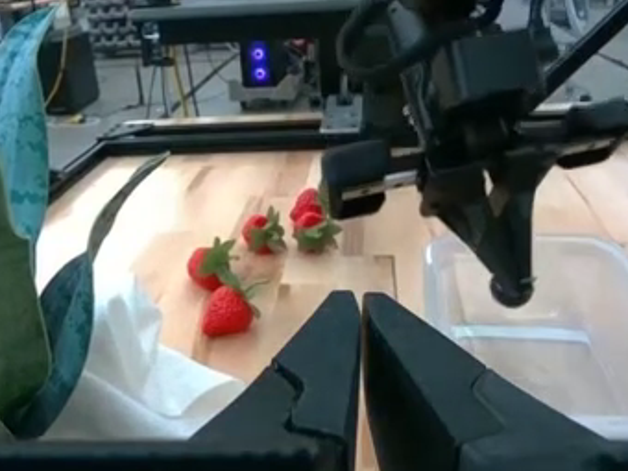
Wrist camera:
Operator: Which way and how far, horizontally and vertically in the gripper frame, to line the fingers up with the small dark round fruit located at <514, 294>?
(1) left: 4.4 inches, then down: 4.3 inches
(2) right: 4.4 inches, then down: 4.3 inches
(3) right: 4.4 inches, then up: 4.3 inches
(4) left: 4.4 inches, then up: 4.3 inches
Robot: (2)
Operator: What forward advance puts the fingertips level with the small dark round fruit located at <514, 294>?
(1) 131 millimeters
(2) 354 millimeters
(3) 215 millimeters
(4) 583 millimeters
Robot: (3)
